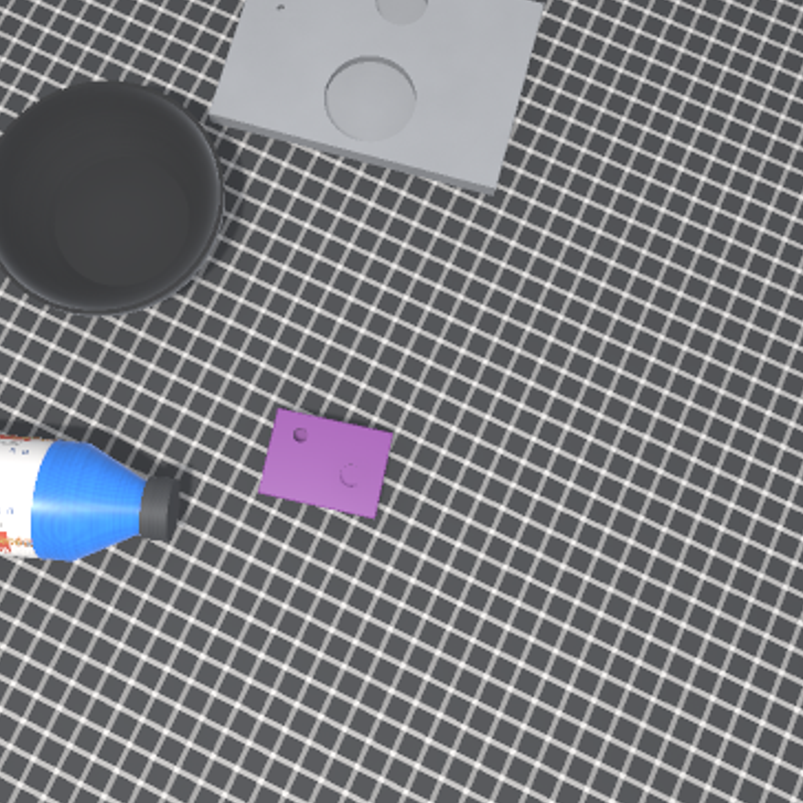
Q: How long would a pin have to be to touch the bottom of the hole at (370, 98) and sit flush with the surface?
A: 7 millimetres.
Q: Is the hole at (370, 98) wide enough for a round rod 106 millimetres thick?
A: No.
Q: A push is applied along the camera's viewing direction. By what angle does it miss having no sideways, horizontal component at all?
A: 8°.
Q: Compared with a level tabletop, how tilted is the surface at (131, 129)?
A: 53°.
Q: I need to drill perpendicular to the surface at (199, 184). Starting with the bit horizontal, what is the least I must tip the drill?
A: 38°.
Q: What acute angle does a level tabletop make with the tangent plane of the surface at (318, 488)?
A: 0°.
